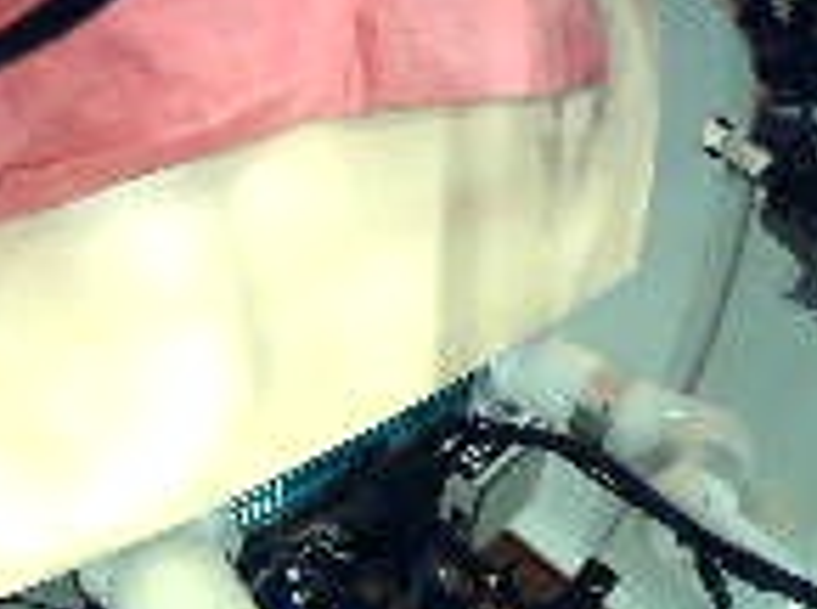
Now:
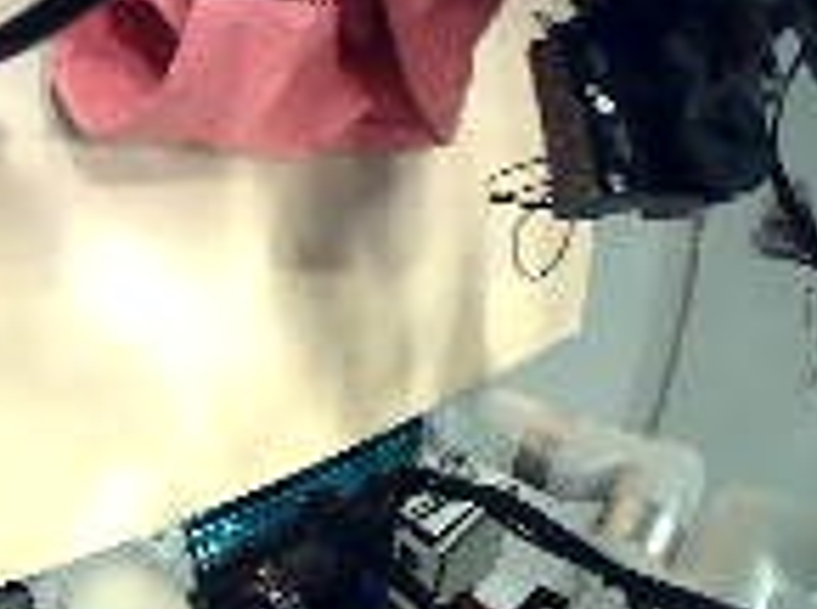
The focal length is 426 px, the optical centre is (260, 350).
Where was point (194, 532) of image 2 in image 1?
[242, 501]
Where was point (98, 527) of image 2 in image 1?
[141, 516]
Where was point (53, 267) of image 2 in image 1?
[64, 257]
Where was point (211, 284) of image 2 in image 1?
[249, 255]
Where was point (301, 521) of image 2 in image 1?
[352, 474]
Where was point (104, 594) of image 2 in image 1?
[152, 586]
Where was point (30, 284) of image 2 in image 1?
[40, 279]
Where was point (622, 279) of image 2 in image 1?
[674, 214]
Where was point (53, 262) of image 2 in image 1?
[63, 250]
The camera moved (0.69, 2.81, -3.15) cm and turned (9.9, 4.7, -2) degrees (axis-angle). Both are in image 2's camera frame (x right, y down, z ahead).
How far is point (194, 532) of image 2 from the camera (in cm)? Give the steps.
Same point in image 1: (242, 501)
Lens distortion: too large to triangulate
Estimated depth ~ 36.5 cm
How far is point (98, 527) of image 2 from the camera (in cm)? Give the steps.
Same point in image 1: (141, 516)
Lens distortion: too large to triangulate
Estimated depth ~ 25.7 cm
